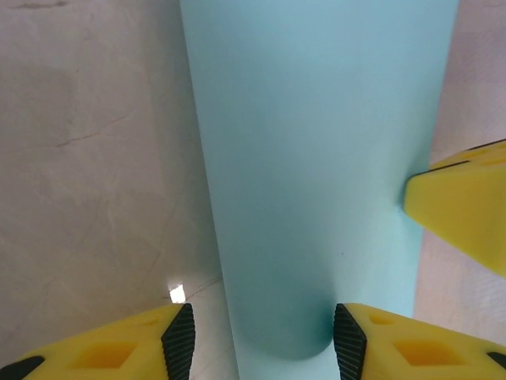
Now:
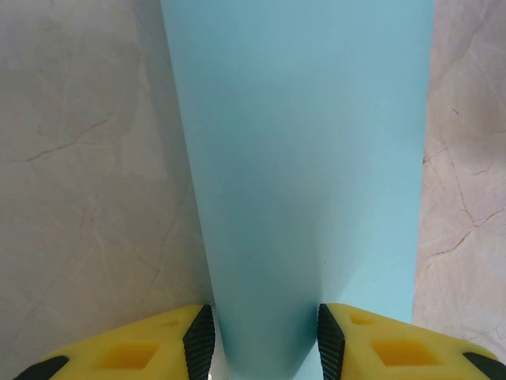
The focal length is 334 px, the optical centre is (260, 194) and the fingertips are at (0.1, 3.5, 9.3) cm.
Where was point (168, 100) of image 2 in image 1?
[176, 103]
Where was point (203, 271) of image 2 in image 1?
[197, 256]
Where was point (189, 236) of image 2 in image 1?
[186, 223]
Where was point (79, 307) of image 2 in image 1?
[89, 284]
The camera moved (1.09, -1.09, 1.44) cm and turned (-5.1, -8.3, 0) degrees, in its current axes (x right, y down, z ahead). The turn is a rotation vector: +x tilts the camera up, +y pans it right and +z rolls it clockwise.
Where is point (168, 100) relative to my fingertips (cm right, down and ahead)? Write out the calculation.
Match in image 1: (176, 103)
Lens distortion: small
Corrected for the turn = (176, 103) rotated by (5.1, 8.3, 0) degrees = (224, 73)
Shift in x = 224 − 168 = 56 px
Pixels from centre = 224 − 260 = -36 px
Depth = (focal length × move right − pixels from centre × move ahead) ÷ shift = (334 × 1.09 − (-36) × 1.44) ÷ 56 = (364.06 − (-51.84)) ÷ 56 = 415.9 ÷ 56 = 7.4 cm
Right of the camera = (x − centre x) × depth ÷ focal length = (168 − 260) × 7.4 ÷ 334 = -2.0 cm
Down from the camera = (y − centre y) × depth ÷ focal length = (100 − 194) × 7.4 ÷ 334 = -2.1 cm
Offset = (right, down, depth) − fingertips = (-2.0, -2.1, 7.4) − (0.1, 3.5, 9.3) = (-2.1, -5.6, -1.9) cm
Between the fingers? no
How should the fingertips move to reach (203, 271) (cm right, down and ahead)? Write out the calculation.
Match in image 1: (197, 256)
Lens distortion: small
Corrected for the turn = (197, 256) rotated by (5.1, 8.3, 0) degrees = (247, 225)
Shift in y = 225 − 271 = -46 px
Pixels from centre = 225 − 194 = 31 px
Depth = (focal length × move down − pixels from centre × move ahead) ÷ shift = (334 × (-1.09) − 31 × 1.44) ÷ (-46) = (-364.06 − 44.64) ÷ (-46) = -408.7 ÷ (-46) = 8.9 cm
Right of the camera = (x − centre x) × depth ÷ focal length = (203 − 260) × 8.9 ÷ 334 = -1.5 cm
Down from the camera = (y − centre y) × depth ÷ focal length = (271 − 194) × 8.9 ÷ 334 = 2.1 cm
Offset = (right, down, depth) − fingertips = (-1.5, 2.1, 8.9) − (0.1, 3.5, 9.3) = (-1.6, -1.4, -0.4) cm
Between the fingers? maybe
